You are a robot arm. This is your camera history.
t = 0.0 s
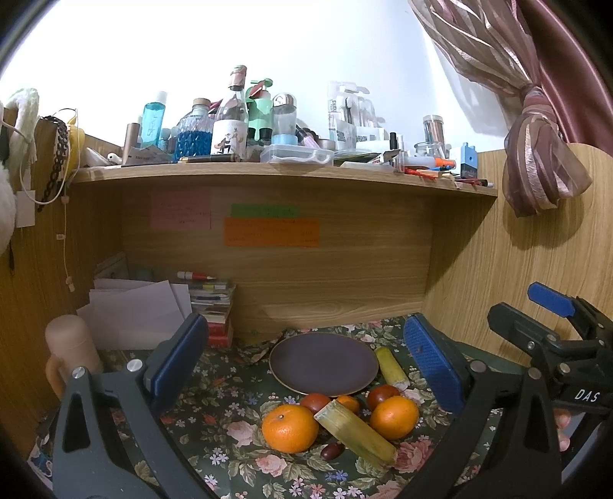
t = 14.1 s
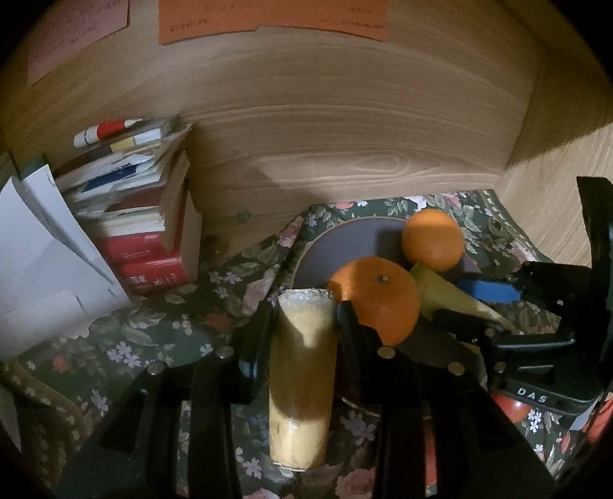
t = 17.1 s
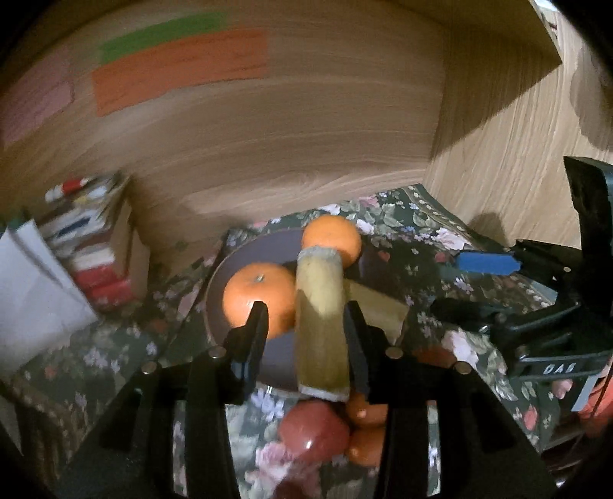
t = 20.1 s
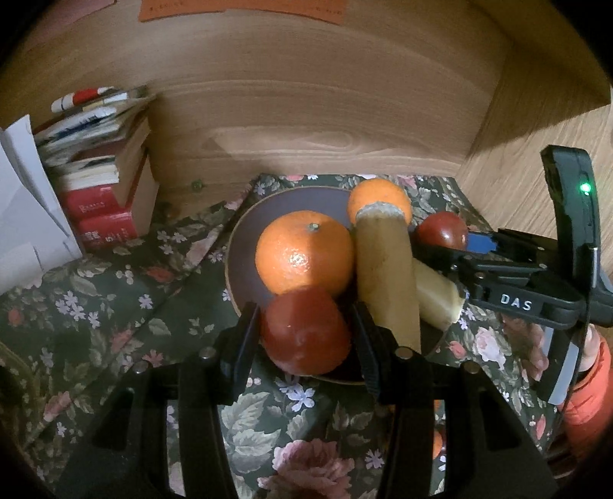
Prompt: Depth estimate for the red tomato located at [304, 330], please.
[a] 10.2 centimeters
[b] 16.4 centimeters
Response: [a]

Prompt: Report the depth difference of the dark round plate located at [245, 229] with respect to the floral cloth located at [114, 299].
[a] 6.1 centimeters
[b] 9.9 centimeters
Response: [a]

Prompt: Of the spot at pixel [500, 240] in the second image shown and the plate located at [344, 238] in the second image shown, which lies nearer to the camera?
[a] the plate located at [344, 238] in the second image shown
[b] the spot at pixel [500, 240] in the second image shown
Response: [a]

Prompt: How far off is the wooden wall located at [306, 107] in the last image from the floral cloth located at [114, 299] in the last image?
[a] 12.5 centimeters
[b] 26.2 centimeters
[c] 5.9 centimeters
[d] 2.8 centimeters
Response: [b]

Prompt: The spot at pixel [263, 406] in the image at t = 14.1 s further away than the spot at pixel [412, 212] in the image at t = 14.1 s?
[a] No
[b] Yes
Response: [a]

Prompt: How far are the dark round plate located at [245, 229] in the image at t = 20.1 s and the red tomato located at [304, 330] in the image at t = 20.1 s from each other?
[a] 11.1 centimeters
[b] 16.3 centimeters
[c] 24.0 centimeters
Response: [a]

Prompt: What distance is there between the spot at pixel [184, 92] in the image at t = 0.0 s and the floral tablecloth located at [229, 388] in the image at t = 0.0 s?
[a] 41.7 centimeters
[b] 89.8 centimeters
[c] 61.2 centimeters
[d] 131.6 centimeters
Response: [c]

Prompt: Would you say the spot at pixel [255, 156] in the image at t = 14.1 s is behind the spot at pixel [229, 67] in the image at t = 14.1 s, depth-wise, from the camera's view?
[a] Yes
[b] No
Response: [a]

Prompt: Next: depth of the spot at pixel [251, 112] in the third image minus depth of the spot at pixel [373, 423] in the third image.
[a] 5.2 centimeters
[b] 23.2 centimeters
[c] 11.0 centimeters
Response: [c]

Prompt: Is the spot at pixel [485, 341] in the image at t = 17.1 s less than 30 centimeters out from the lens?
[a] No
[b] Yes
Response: [b]

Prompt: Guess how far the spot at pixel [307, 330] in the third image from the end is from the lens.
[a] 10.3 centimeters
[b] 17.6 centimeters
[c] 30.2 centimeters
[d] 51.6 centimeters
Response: [a]

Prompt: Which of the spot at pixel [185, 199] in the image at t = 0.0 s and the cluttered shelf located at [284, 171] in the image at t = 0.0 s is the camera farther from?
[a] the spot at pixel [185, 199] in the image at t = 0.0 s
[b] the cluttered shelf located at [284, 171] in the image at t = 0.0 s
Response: [a]

